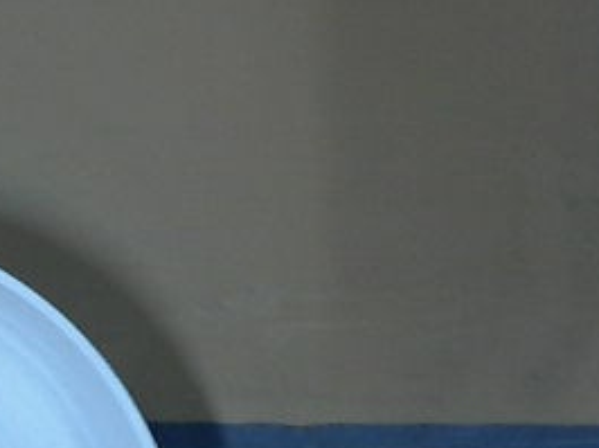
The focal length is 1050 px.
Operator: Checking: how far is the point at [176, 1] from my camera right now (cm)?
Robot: 30.8 cm.
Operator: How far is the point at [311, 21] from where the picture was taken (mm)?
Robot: 312 mm.
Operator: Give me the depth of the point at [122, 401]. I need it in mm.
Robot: 289 mm.
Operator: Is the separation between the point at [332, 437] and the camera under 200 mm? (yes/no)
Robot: No.
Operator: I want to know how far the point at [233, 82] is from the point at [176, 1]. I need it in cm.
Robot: 3.0 cm.
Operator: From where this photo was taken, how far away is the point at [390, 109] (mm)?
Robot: 314 mm.
